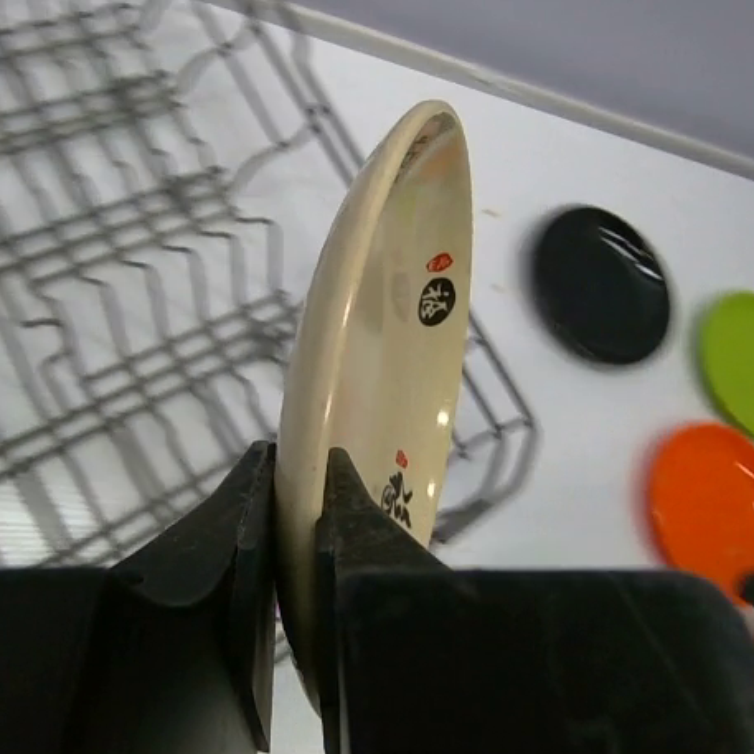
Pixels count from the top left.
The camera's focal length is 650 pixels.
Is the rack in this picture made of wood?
No, the rack is made of metal wire.

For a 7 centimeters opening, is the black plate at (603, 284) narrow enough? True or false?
False

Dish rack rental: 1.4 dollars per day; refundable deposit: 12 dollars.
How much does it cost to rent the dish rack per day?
1.4 dollars per day

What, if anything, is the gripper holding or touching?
It is holding a cream-coloured dish with black and red markings.

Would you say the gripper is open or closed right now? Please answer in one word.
Closed

